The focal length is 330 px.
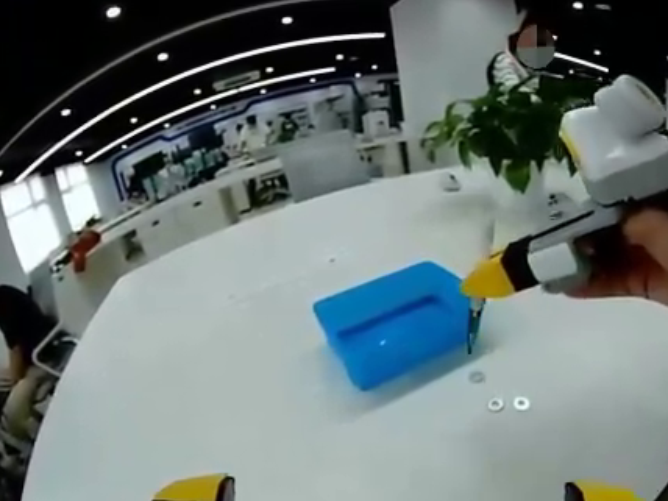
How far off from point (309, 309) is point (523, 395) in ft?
1.044

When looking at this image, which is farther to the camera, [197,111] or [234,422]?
[197,111]

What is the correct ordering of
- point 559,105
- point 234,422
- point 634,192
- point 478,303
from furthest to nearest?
point 559,105, point 234,422, point 478,303, point 634,192

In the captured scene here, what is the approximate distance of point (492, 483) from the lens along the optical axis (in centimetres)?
18.2

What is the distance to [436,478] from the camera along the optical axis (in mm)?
202

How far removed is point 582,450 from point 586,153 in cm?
23.2

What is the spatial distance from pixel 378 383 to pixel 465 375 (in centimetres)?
9.0

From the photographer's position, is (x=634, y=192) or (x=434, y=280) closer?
(x=634, y=192)

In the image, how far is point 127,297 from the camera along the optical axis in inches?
31.48

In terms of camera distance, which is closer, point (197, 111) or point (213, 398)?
point (213, 398)

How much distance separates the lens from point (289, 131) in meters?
5.187

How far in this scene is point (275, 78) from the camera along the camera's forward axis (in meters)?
4.919

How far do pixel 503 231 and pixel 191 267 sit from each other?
2.469 ft

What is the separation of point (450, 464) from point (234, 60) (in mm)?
5796

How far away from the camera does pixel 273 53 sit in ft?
15.449

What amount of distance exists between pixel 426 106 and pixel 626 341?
11.137ft

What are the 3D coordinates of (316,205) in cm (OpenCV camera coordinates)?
(-5.9, -14.4, 104.2)

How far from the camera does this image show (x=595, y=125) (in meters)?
0.138

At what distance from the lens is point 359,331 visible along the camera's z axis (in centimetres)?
39.6

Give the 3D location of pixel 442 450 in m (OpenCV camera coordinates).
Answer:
(0.085, 0.163, 0.224)

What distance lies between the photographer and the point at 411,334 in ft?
0.998

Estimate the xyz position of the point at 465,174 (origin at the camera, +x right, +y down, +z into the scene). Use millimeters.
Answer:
(445, -285, 1077)

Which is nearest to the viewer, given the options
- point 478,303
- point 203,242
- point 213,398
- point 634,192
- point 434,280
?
point 634,192
